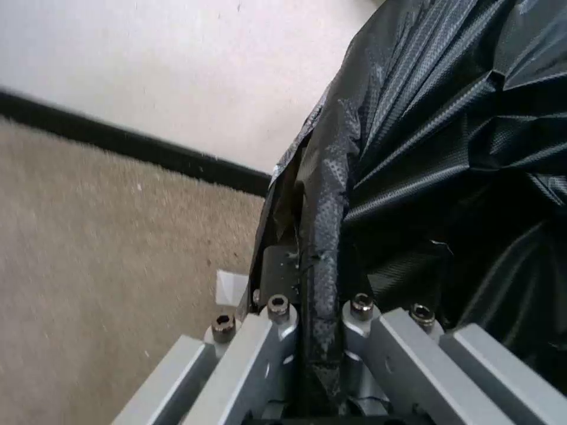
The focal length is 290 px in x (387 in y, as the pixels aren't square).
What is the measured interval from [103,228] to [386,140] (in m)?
0.515

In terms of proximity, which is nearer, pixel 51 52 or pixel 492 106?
pixel 492 106

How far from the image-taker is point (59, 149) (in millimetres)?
532

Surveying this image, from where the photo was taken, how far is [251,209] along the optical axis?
0.649m

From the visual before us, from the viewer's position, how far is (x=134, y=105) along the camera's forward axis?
513 millimetres

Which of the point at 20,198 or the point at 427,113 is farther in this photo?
the point at 20,198

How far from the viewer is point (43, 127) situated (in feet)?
1.718

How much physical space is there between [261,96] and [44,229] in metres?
0.396

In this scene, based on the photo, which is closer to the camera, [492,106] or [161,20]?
[492,106]

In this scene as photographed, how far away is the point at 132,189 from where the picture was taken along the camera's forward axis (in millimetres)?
556

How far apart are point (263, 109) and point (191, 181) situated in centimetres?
20.4

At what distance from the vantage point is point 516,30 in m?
0.134

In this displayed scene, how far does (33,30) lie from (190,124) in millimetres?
242

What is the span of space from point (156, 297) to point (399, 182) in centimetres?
44.9

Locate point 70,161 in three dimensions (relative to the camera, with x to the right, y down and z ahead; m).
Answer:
(-0.392, -0.076, 0.532)

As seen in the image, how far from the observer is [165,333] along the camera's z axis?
47.0cm

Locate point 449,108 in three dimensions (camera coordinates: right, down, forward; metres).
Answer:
(0.084, -0.040, 0.143)

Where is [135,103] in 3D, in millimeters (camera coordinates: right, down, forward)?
(-261, -151, 512)

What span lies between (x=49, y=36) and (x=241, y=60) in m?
0.288

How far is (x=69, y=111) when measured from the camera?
0.512 meters

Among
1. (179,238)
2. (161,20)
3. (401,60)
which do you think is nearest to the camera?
(401,60)

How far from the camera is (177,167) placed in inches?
23.55

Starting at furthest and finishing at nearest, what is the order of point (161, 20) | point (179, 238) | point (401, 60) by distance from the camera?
point (179, 238)
point (161, 20)
point (401, 60)
